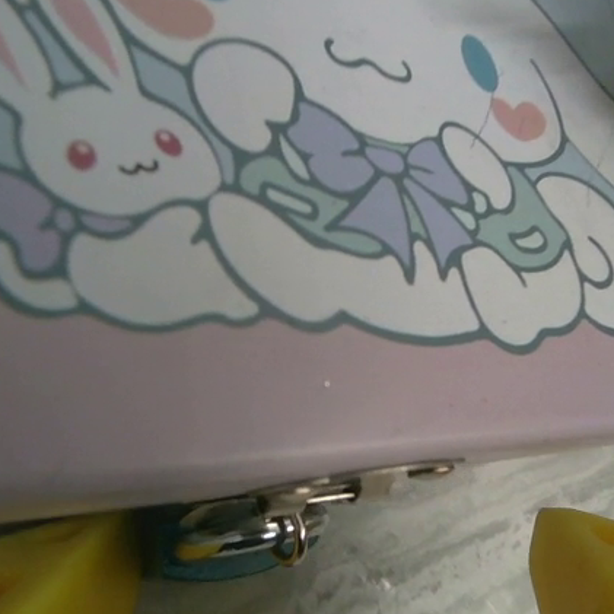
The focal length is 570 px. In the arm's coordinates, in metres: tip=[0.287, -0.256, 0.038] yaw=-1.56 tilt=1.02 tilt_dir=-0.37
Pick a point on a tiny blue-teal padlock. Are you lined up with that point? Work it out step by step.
Tiny blue-teal padlock: pixel (218, 543)
Where the gripper would land if it went straight down: (281, 545)
Offset right in the picture ~ -0.016 m
Offset up in the picture ~ -0.002 m
Picture right, in the arm's axes = (cos(yaw), sin(yaw)) = (cos(-1.56), sin(-1.56)) = (0.011, -1.000)
Picture up, in the arm's axes = (-sin(yaw), cos(yaw)) = (1.000, 0.011)
Move = offset right * picture right + offset up * picture up = -0.016 * (0.011, -1.000) + (-0.002) * (1.000, 0.011) = (-0.002, 0.016) m
Goal = tip + move = (0.287, -0.256) + (-0.002, 0.016) = (0.285, -0.240) m
Distance to move = sqrt((-0.002)**2 + 0.016**2) = 0.016 m
Lined up (within 0.02 m)? 0.016 < 0.02, so yes
